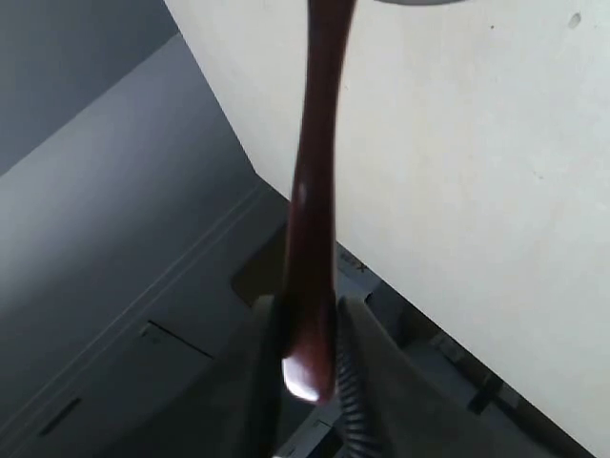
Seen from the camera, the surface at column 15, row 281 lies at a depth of 99.5 cm.
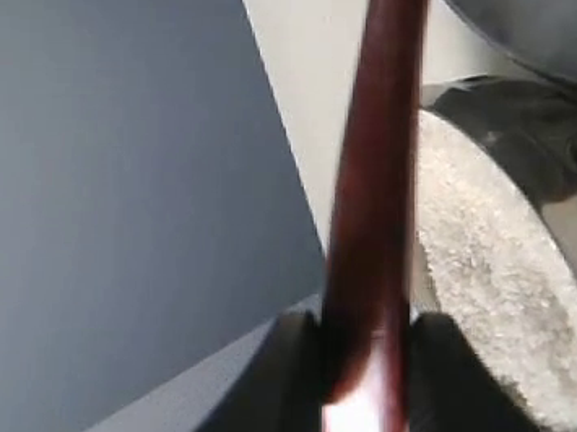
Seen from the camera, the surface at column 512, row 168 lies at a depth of 22.8 cm.
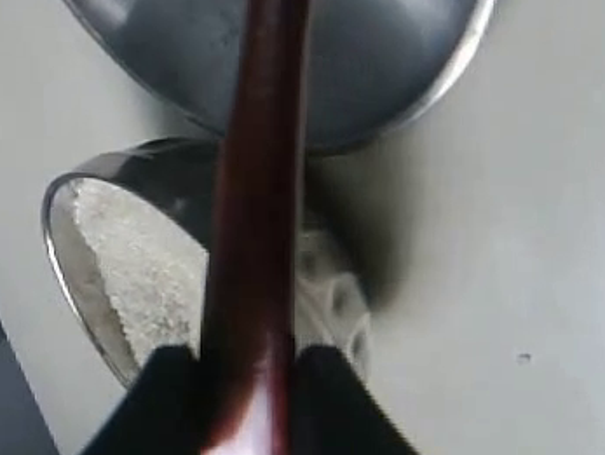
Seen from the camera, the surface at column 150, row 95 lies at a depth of 34.3 cm.
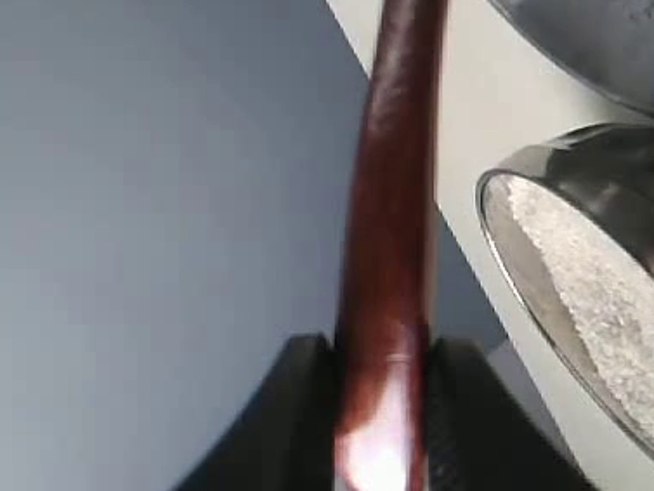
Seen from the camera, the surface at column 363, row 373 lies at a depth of 11.7 cm.
